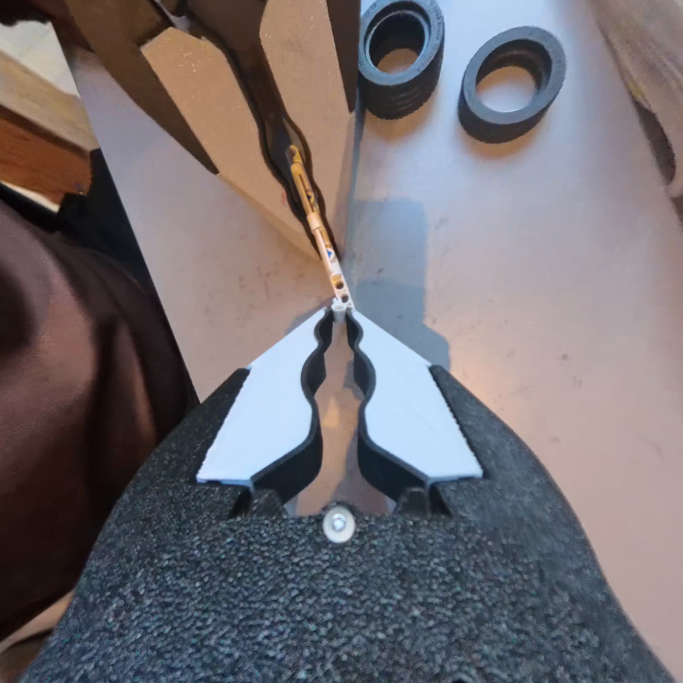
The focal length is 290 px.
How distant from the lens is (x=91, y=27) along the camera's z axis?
91mm

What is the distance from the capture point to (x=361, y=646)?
0.039 meters

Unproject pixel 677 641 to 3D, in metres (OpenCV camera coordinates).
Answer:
(0.161, 0.144, 0.138)

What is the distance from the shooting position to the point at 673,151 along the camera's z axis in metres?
0.128

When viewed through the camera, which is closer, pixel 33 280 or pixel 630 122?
pixel 630 122

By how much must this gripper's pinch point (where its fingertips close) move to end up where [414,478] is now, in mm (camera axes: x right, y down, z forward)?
(17, 45, -88)

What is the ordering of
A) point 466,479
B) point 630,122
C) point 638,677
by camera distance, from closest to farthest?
point 638,677, point 466,479, point 630,122

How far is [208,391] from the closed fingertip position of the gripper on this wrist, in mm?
109

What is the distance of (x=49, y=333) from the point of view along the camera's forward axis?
0.726 feet

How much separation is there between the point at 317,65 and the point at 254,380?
115 millimetres

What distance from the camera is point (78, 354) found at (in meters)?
0.228

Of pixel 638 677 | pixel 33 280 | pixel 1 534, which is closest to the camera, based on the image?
pixel 638 677

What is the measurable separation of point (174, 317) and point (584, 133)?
0.251m

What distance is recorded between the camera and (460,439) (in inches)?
2.85

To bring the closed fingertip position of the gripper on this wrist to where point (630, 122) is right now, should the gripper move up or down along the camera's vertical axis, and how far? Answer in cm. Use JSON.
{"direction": "up", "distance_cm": 8.6}

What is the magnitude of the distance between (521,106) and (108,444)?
36.2 centimetres

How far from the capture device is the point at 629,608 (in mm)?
142

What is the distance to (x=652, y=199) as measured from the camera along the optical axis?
0.430 ft

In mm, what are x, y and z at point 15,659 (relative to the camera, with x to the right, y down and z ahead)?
(-275, 268, 242)

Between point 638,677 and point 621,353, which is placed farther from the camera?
point 621,353

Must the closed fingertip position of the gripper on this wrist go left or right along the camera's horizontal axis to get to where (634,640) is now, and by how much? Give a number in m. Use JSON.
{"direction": "right", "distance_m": 0.044}

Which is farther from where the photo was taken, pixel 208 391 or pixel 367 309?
pixel 208 391

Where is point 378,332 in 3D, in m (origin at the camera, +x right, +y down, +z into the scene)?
(0.015, -0.004, 0.116)

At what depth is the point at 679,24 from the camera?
0.342 ft

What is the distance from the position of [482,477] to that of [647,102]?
18.0cm

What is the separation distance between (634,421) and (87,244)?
0.480 meters
